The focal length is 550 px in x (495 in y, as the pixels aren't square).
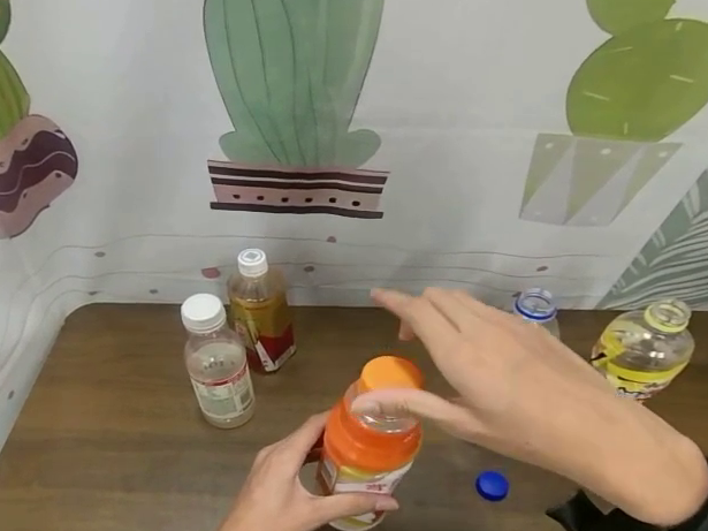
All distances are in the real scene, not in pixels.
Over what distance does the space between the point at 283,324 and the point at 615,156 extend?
382 mm

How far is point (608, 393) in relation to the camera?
288 mm

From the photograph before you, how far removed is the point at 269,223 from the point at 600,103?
34.2cm

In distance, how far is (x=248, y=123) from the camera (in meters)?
0.54

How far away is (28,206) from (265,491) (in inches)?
16.59

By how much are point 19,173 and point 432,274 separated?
0.49m

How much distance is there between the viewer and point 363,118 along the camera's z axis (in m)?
0.54

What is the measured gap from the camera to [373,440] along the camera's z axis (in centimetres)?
37.0

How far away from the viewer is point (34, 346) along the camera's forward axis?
0.64 metres

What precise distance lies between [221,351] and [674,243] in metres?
0.52

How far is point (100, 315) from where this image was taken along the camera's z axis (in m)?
0.72

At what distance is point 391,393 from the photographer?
0.32m

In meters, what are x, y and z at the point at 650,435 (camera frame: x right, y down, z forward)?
(0.139, 0.090, 0.279)

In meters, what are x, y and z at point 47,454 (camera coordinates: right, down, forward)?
(-0.338, 0.232, 0.559)

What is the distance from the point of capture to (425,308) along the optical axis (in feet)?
1.08

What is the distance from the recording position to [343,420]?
375 millimetres

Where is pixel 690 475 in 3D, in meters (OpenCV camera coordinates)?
(0.156, 0.110, 0.277)

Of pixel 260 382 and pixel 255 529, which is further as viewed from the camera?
pixel 260 382

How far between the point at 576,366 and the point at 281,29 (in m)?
0.37
